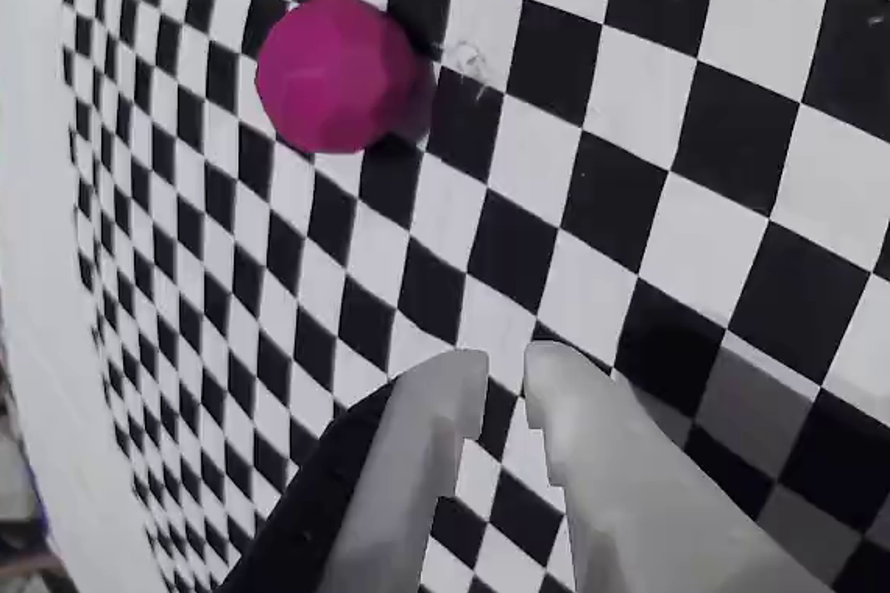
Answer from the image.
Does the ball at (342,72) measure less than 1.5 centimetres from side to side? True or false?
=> false
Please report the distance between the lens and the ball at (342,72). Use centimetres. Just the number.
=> 16.5
